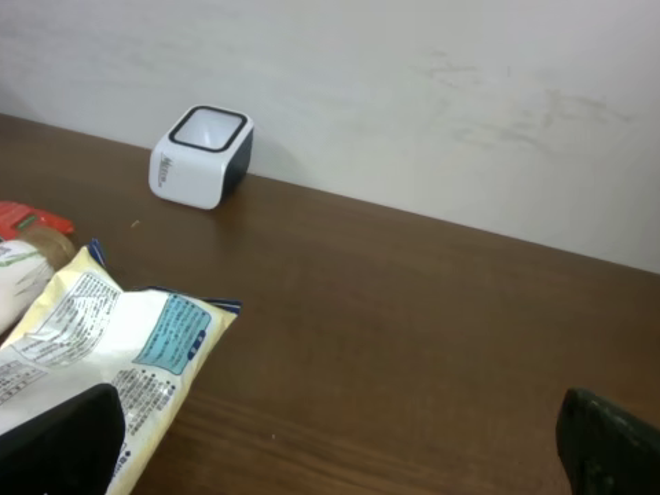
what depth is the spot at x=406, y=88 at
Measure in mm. The spot at x=406, y=88 sits about 564mm away.
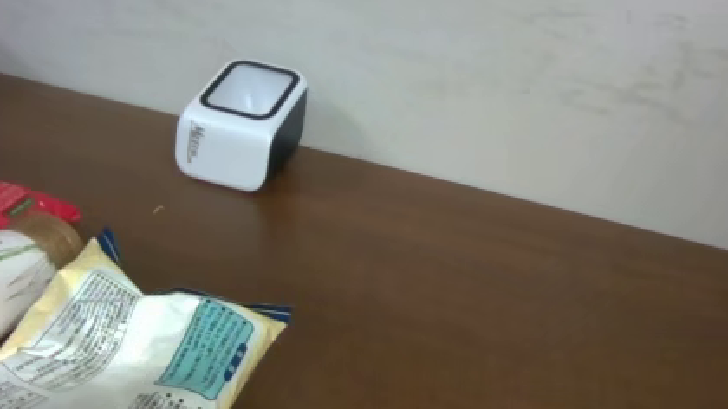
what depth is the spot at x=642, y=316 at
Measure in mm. The spot at x=642, y=316 sits about 447mm away.
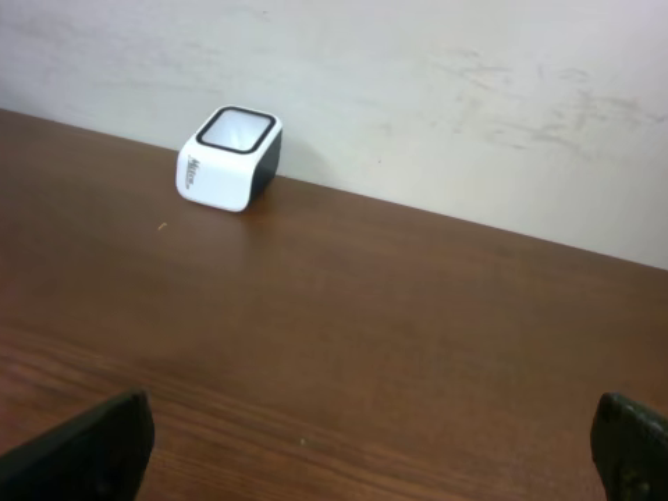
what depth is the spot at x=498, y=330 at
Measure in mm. The spot at x=498, y=330 sits about 414mm away.
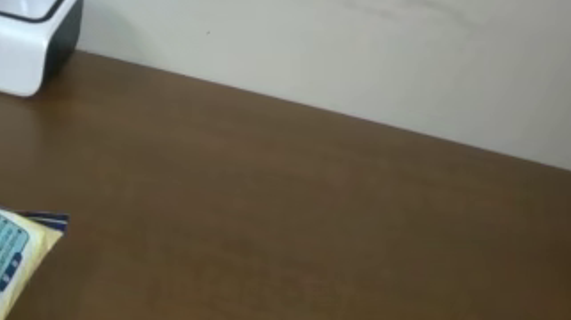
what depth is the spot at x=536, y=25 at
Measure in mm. The spot at x=536, y=25 sits about 603mm away.
